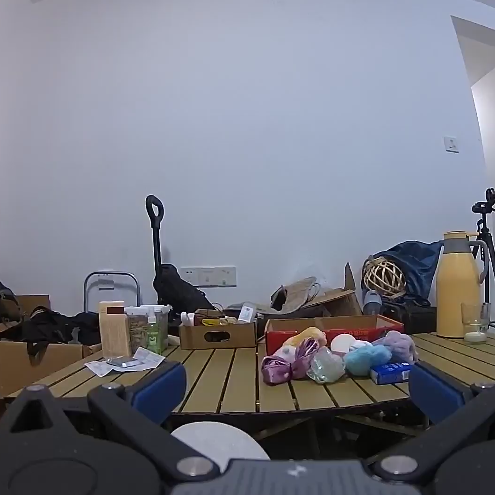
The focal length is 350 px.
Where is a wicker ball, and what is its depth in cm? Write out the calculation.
Pixel: (384, 277)
Edges: (363, 266), (405, 288)
Size in the image = sqrt((405 - 363)^2 + (288 - 266)^2) = 47 px
Real size ≈ 21.1 cm
Distance from the camera = focal length * real size / size in the image = 350 * 21.1 / 47 = 157.1 cm
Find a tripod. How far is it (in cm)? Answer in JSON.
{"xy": [493, 195], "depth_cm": 138.1}
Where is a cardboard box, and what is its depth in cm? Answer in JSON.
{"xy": [236, 334], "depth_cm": 95.3}
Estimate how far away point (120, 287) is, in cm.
148.9
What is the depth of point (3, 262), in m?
1.379
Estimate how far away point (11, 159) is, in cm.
138.3
